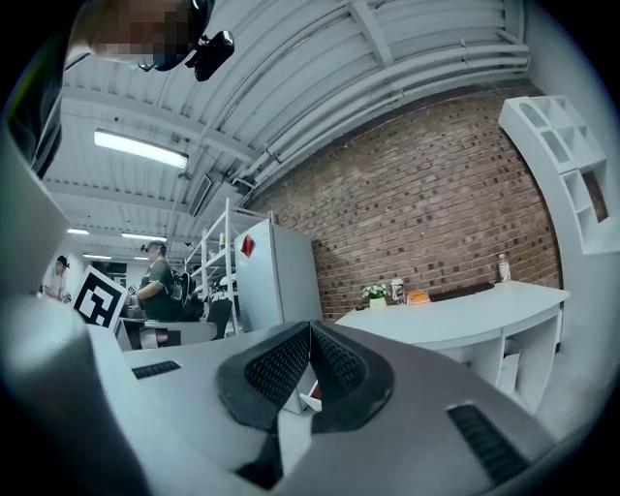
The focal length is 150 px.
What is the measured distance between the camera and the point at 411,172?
959 millimetres

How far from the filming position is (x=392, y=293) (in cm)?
93.1

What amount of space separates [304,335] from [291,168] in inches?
80.49

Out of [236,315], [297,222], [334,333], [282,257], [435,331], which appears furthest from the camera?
[297,222]

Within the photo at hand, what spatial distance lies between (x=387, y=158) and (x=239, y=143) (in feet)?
5.664

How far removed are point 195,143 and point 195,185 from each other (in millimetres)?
899

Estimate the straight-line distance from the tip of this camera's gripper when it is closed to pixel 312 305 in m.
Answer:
1.157

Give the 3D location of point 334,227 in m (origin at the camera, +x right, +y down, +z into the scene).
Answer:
(0.223, -0.204, 1.348)

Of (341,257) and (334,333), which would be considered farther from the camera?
(341,257)

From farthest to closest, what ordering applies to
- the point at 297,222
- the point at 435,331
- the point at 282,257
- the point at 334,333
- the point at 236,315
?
the point at 297,222 → the point at 236,315 → the point at 282,257 → the point at 435,331 → the point at 334,333

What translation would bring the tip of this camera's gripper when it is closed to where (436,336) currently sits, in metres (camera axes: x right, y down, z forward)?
(0.461, 0.264, 0.277)

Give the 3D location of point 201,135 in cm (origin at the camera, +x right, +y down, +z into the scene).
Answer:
(-117.5, -123.0, 112.0)

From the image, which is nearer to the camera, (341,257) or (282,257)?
(282,257)

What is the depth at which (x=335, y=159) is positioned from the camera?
138.9 cm

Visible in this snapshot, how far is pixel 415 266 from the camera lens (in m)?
0.925

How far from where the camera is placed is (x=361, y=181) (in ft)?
3.968

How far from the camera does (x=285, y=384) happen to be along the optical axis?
0.071 meters

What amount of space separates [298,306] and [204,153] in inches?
88.59

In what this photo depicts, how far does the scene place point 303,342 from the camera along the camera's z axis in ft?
0.305

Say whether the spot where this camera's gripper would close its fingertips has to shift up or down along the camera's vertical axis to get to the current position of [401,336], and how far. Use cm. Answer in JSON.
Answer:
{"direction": "down", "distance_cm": 29.9}

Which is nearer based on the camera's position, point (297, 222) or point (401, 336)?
point (401, 336)

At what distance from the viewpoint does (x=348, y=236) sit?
4.132 ft

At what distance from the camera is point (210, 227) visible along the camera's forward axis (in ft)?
10.008

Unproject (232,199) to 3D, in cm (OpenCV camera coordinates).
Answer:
(-126.9, -81.3, 215.4)

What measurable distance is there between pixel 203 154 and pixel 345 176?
6.262ft

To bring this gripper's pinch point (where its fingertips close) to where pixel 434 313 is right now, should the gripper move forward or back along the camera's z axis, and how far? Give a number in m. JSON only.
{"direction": "forward", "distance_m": 0.474}

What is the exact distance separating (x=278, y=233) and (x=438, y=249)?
116.1cm
